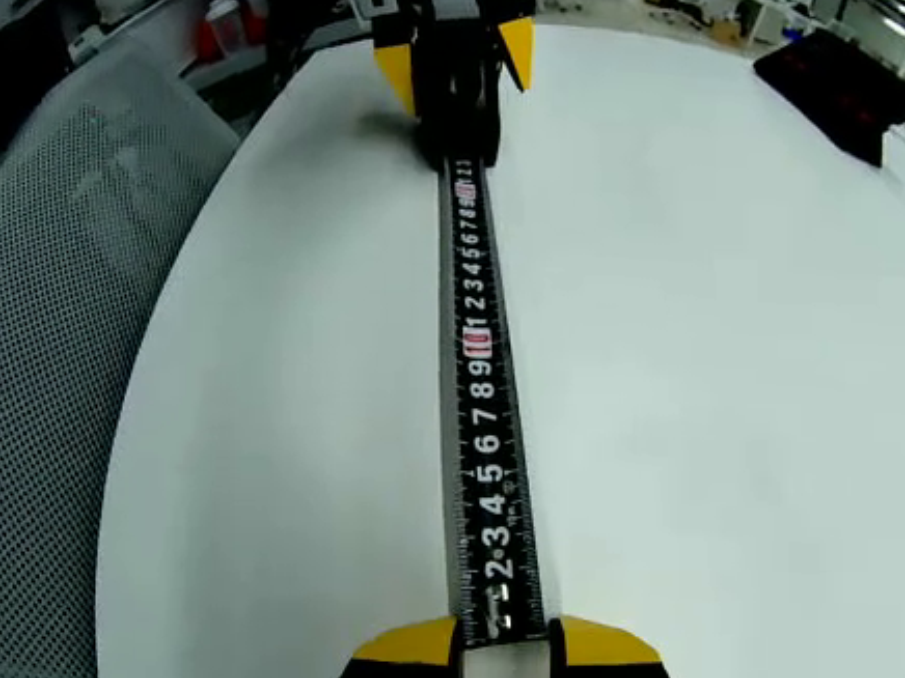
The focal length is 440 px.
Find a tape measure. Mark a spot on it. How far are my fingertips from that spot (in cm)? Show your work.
Where the fingertips would meet: at (518, 602), depth ≈ 12.5 cm
Tape measure: at (499, 604), depth ≈ 11.7 cm
Forward = object depth - fingertip depth = 11.7 - 12.5 = -0.8 cm
Right of the fingertips ≈ -0.6 cm
Down from the fingertips ≈ -0.3 cm
Total distance = sqrt(forward^2 + right^2 + down^2) = sqrt((-0.8)^2 + (-0.6)^2 + (-0.3)^2) = 1.0 cm
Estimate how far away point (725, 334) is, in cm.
17.9
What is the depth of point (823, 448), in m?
0.155
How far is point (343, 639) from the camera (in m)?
0.122
